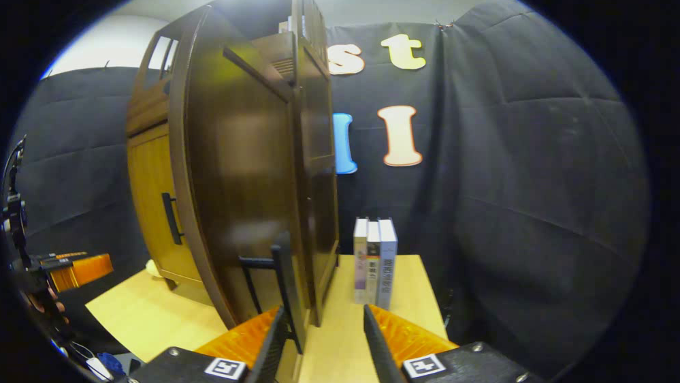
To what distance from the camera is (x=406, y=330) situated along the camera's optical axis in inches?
3.23

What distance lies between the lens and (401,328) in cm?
8.5

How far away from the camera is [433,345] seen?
0.212 feet

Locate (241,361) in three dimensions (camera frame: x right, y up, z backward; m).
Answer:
(-0.036, -0.071, -0.050)

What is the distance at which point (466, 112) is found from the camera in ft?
1.915

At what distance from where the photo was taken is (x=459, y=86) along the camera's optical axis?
1.864 ft

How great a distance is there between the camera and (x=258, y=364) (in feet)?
0.167

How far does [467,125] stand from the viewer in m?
0.591

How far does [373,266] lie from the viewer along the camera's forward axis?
0.206m

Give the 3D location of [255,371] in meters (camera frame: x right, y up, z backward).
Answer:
(-0.028, -0.070, -0.046)

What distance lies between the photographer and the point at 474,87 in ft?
1.863
